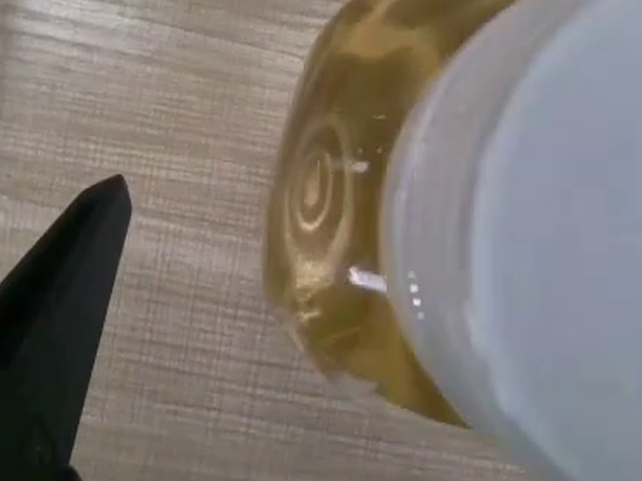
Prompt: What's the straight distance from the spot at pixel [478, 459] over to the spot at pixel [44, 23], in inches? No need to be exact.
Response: approx 8 inches

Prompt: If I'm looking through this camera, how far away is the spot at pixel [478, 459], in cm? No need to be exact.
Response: 20 centimeters from the camera.

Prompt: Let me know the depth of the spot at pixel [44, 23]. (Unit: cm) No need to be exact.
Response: Approximately 18 centimeters.

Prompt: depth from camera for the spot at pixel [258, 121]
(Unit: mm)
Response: Estimated at 189 millimeters.

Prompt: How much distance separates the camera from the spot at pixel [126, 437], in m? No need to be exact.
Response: The spot at pixel [126, 437] sits about 0.19 meters away.

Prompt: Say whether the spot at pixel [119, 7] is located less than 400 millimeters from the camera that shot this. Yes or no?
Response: yes

